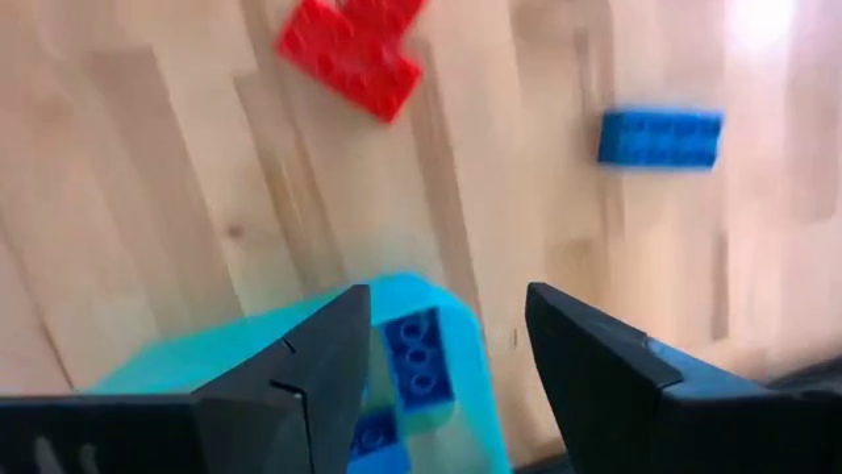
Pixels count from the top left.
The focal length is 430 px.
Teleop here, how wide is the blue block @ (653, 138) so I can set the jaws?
0.031m.
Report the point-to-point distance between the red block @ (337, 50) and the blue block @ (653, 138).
0.172m.
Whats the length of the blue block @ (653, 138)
0.066m.
